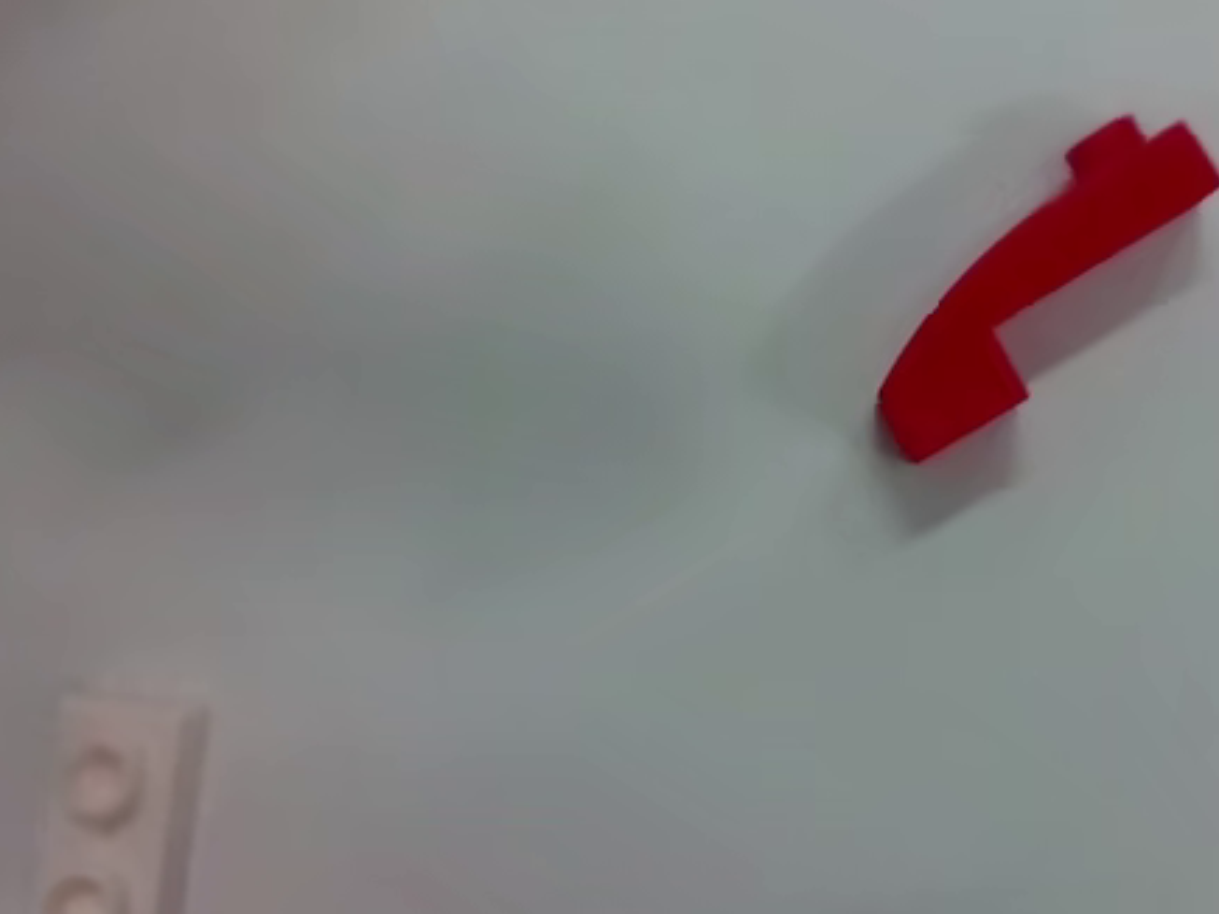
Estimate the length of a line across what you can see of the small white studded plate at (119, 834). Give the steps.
Physical size: about 1.7 cm
Edge pixels: (48, 830), (190, 847)
Size in the image = sqrt((190 - 48)^2 + (847 - 830)^2) = 143 px
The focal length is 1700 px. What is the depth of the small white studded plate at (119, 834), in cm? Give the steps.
Depth = focal length * physical size / size in the image = 1700 * 1.7 / 143 = 20.2 cm
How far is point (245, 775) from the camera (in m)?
0.21
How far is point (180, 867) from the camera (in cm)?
21.3
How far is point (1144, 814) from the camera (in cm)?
20.7
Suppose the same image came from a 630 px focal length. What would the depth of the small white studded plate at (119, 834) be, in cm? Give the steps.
Depth = focal length * physical size / size in the image = 630 * 1.7 / 143 = 7.5 cm
